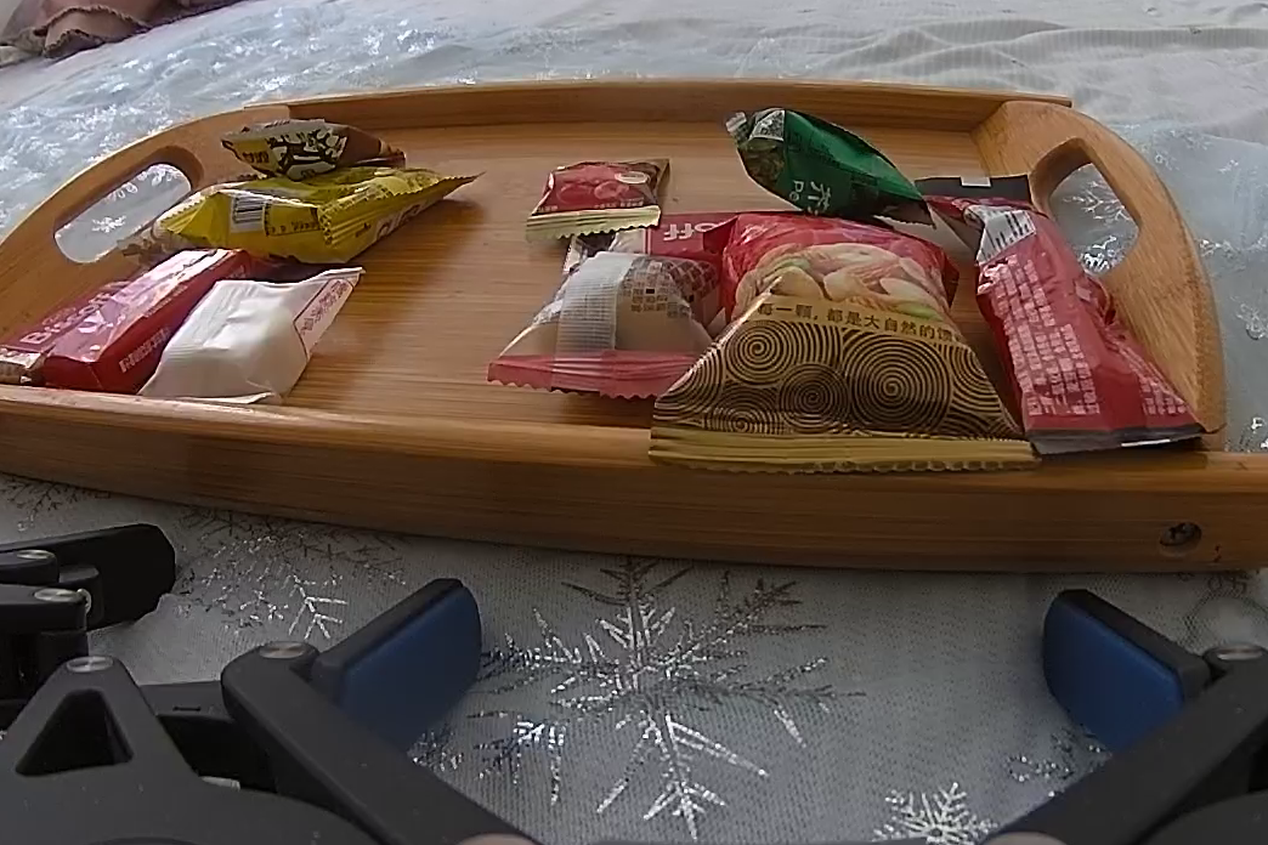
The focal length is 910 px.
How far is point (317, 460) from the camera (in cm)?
15.6
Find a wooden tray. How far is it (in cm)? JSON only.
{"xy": [394, 431], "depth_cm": 15.4}
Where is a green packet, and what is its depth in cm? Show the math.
Pixel: (811, 163)
Edges: (727, 121), (931, 223)
Span in pixels = sqrt((931 - 727)^2 + (223 - 121)^2) = 228 px
Real span: about 6.5 cm
Distance from the camera = focal length * real span / span in pixels = 910 * 6.5 / 228 = 25.9 cm
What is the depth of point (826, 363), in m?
0.15
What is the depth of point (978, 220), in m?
0.23
